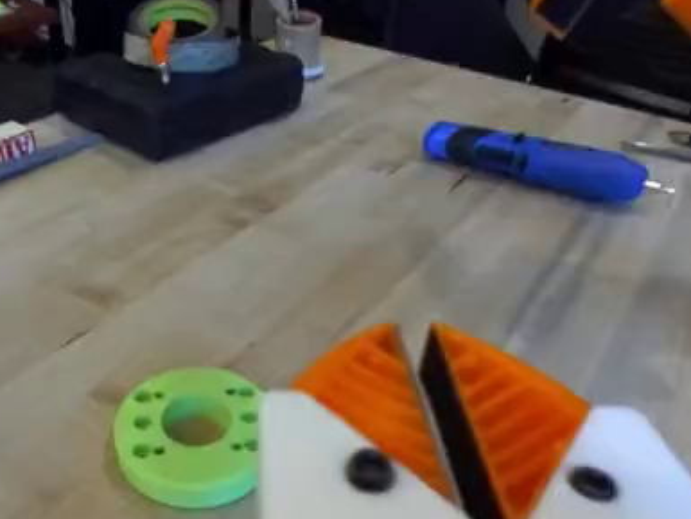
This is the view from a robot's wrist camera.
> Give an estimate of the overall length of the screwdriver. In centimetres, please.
20.6 centimetres
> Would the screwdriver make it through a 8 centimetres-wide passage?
Yes
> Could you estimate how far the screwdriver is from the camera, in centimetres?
61.7 centimetres
